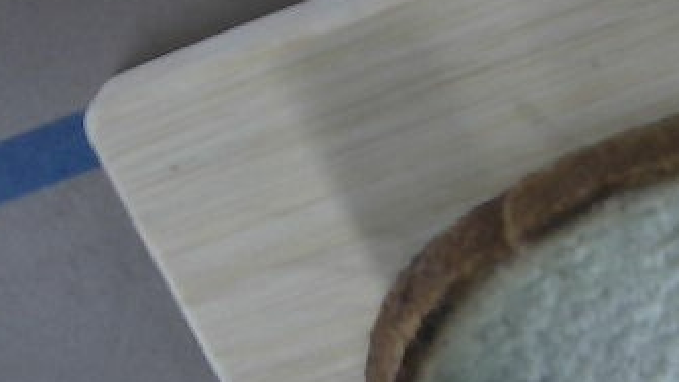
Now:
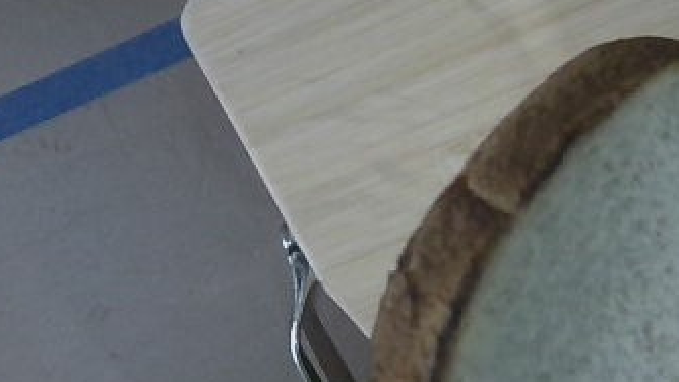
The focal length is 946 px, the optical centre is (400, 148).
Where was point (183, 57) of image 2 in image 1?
[95, 166]
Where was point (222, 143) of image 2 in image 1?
[150, 286]
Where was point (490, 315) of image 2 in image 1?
moved
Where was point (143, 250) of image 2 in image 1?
out of view
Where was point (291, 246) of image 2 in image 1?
out of view
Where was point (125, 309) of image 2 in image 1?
out of view
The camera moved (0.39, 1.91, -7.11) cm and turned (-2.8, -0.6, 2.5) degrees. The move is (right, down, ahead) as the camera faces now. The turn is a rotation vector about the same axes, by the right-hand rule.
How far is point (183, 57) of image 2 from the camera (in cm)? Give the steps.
Match in image 1: (95, 166)
Lens distortion: small
Corrected for the turn = (95, 166) rotated by (2.8, 0.6, -2.5) degrees = (106, 133)
Parallax in x = 106 − 183 = -77 px
Pixels from centre = 106 − 400 = -294 px
Depth = (focal length × move right − pixels from centre × move ahead) / parallax = (946 × 0.39 − (-294) × (-7.11)) / (-77) = (368.94 − 2090.34) / (-77) = -1721.4 / (-77) = 22.4 cm
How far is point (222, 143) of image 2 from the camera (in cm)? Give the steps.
Match in image 1: (150, 286)
Lens distortion: small
Corrected for the turn = (150, 286) rotated by (2.8, 0.6, -2.5) degrees = (167, 249)
Parallax in y = 249 − 143 = 106 px
Pixels from centre = 249 − 148 = 101 px
Depth = (focal length × move down − pixels from centre × move ahead) / parallax = (946 × 1.91 − 101 × (-7.11)) / 106 = (1806.86 − (-718.11)) / 106 = 2524.97 / 106 = 23.8 cm
